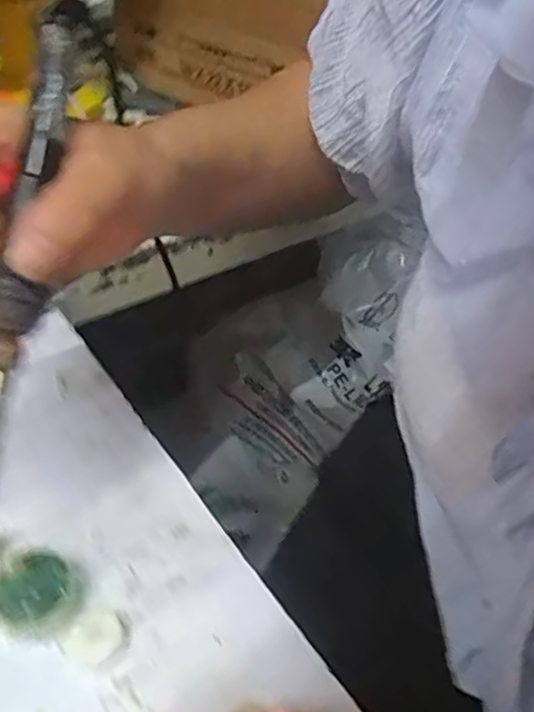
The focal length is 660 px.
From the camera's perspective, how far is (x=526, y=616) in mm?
237

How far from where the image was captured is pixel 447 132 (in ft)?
0.811

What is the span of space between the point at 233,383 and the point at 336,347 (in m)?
0.142

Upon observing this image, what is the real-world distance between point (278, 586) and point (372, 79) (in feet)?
1.063

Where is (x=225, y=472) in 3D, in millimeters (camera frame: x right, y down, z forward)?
(-57, 157, 913)

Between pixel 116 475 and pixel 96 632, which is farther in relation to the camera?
pixel 116 475

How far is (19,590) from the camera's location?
273 mm

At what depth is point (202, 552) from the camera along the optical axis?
0.311 metres

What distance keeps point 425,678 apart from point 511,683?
192 mm

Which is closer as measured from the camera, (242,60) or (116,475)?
(116,475)

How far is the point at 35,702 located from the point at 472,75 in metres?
0.281

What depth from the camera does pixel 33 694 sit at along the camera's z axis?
25.9 cm

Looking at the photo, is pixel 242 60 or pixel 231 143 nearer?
pixel 231 143

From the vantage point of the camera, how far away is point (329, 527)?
18.97 inches

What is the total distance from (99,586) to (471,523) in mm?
157

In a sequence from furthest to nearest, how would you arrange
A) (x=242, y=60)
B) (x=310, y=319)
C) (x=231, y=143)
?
(x=310, y=319)
(x=242, y=60)
(x=231, y=143)

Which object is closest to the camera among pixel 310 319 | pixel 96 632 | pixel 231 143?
pixel 96 632

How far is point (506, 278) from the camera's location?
0.698 feet

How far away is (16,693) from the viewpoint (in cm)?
25.9

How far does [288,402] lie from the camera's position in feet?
2.906

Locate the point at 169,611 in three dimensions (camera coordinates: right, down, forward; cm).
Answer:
(-4.2, 10.8, 29.0)

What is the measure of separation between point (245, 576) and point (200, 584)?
0.79 inches

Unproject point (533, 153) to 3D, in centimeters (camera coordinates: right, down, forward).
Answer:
(7.7, -5.9, 19.1)
